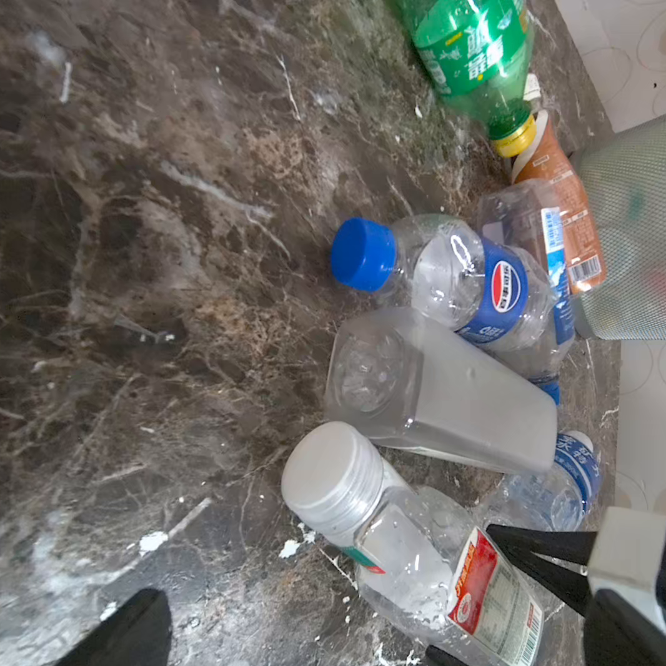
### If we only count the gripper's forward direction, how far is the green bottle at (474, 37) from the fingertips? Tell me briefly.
Around 22.3 cm forward.

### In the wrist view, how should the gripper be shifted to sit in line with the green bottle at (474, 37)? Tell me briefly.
Translate 5.8 cm right and 14.0 cm up.

